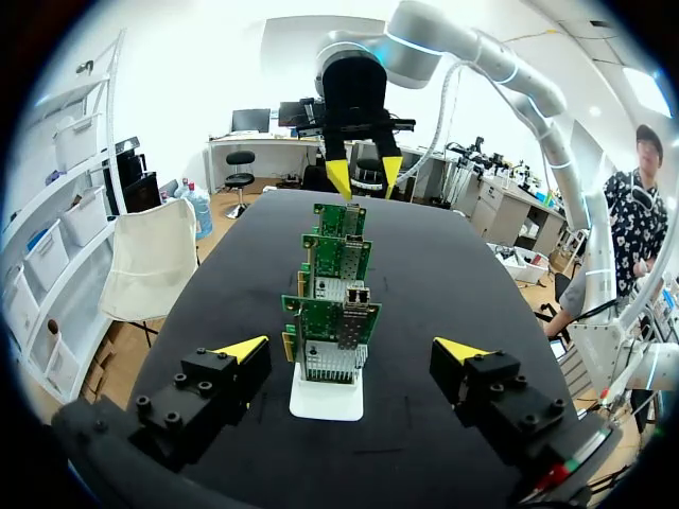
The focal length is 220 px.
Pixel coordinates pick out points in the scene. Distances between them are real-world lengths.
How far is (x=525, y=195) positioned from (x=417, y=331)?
2.369m

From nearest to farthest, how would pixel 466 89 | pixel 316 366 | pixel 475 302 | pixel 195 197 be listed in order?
pixel 316 366, pixel 475 302, pixel 195 197, pixel 466 89

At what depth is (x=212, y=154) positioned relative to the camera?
2.209 meters

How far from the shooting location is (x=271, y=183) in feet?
9.116

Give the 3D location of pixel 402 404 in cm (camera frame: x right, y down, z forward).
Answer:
(6.2, 17.1, 21.7)

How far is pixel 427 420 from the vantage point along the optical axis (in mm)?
199

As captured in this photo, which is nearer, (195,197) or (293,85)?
(195,197)

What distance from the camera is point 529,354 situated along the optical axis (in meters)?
0.272

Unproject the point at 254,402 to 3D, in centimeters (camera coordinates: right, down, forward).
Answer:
(-10.7, 15.9, 19.5)

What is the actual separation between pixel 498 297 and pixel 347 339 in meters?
0.393

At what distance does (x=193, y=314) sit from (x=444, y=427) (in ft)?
1.228

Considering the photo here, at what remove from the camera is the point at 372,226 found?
0.556 metres

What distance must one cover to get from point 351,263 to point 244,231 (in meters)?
0.361

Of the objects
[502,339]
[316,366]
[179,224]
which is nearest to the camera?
[316,366]

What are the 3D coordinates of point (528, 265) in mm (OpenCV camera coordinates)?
(1675, 58, 1595)

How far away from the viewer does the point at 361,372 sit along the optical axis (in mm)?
247

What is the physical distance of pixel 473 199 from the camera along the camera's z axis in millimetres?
2025

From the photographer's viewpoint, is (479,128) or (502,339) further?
(479,128)

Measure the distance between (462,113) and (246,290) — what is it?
325.2 cm

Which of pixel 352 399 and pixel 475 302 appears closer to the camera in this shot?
pixel 352 399

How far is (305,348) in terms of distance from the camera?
0.165m

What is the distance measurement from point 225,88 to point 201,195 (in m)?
1.829

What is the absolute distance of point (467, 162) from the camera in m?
2.014
